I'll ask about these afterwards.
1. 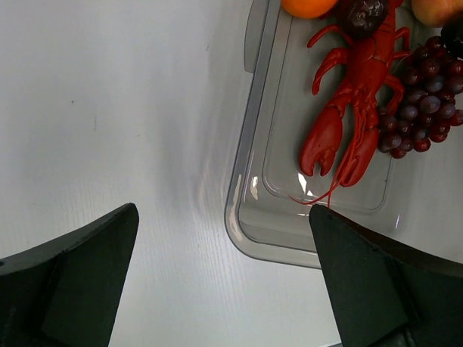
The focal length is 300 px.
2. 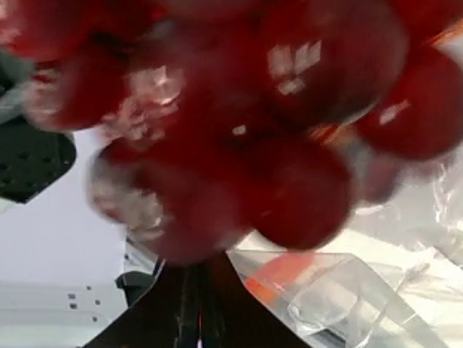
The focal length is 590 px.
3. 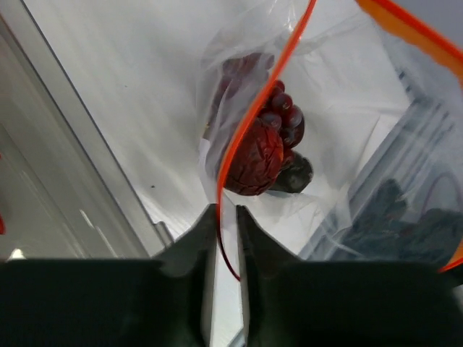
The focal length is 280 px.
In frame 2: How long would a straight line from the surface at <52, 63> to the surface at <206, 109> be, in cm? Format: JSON {"value_cm": 3.1}
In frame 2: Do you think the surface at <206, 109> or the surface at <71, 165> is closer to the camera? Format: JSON {"value": "surface at <206, 109>"}
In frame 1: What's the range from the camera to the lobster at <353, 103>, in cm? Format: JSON {"value_cm": 35.4}
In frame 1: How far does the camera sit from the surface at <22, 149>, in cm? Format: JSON {"value_cm": 30.2}
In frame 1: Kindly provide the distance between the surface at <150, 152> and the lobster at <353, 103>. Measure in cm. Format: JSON {"value_cm": 24.7}
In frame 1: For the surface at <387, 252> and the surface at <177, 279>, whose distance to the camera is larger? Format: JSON {"value": "surface at <177, 279>"}
